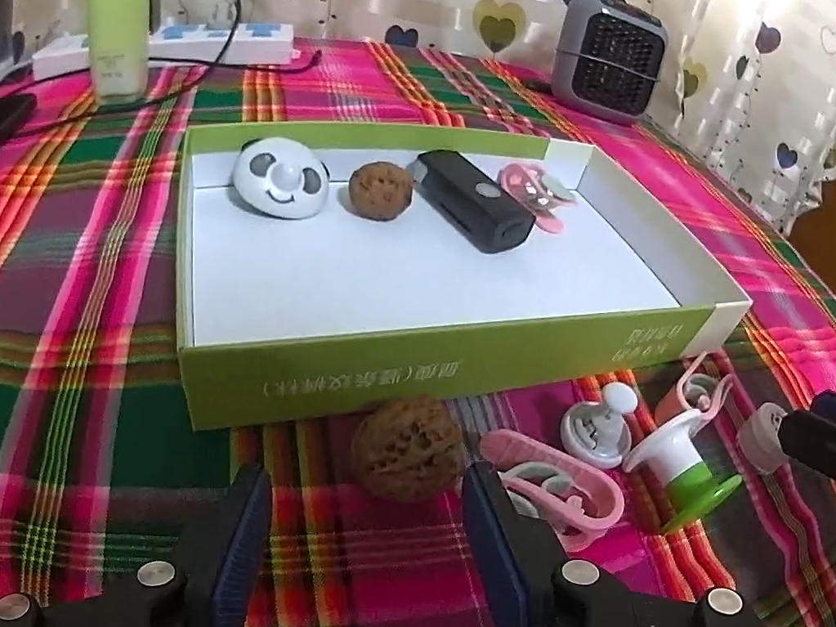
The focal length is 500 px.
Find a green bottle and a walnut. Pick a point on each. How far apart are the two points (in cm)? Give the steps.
Green bottle: at (121, 14), depth ≈ 26.4 cm
Walnut: at (381, 187), depth ≈ 21.9 cm
Difference in the image plane ≈ 23.8 cm
Depth difference = 26.4 − 21.9 = 4.5 cm
Distance = √(difference in the image plane² + depth difference²) = √(23.8² + 4.5²) = 24.2 cm
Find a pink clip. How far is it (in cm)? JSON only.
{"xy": [533, 187], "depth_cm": 25.2}
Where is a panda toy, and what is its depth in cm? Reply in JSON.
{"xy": [281, 179], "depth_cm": 21.2}
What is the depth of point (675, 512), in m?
0.134
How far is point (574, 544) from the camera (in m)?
0.132
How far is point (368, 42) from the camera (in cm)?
50.2
